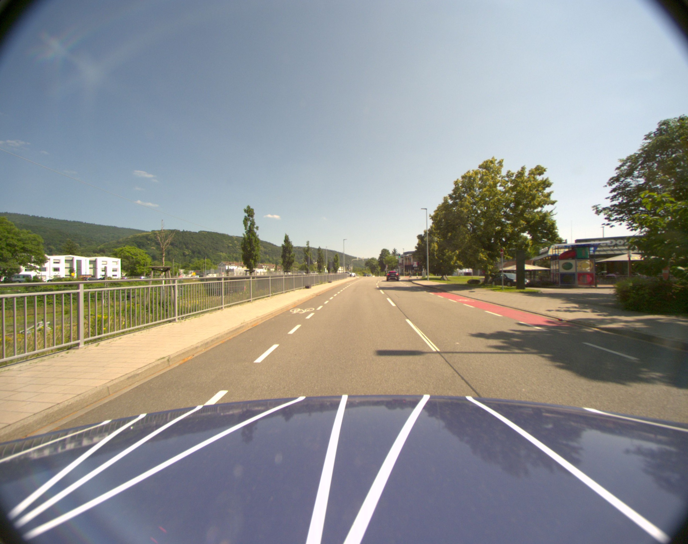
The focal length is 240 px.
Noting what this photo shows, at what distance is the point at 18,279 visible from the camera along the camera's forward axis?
61.6m

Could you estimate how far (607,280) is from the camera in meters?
24.7

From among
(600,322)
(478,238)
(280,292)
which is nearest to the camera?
(600,322)

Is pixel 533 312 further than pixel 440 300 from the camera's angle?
No

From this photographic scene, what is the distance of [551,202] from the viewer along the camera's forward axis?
60.3 ft

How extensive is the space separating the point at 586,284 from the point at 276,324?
27800mm

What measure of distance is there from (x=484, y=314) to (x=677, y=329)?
172 inches

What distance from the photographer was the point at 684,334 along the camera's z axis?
559cm

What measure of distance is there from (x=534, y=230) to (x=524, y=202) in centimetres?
253

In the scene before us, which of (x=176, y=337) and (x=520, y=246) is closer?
(x=176, y=337)

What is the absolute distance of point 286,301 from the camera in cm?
1343

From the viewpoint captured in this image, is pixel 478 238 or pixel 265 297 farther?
pixel 478 238

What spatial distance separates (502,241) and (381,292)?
11296 mm

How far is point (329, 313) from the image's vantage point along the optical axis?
995 centimetres

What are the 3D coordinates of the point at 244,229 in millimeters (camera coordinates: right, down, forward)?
(-6569, -2954, 15715)

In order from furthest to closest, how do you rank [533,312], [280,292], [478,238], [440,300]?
[478,238], [280,292], [440,300], [533,312]

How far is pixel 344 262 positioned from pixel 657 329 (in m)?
51.2

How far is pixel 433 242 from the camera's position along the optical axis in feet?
125

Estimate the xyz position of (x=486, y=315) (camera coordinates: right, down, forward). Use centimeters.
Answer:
(528, 151, 900)

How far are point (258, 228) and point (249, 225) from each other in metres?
0.60

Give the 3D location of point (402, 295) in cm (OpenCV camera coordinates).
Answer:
(383, 139, 1611)

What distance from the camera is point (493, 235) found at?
18128 millimetres

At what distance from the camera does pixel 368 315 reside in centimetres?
917
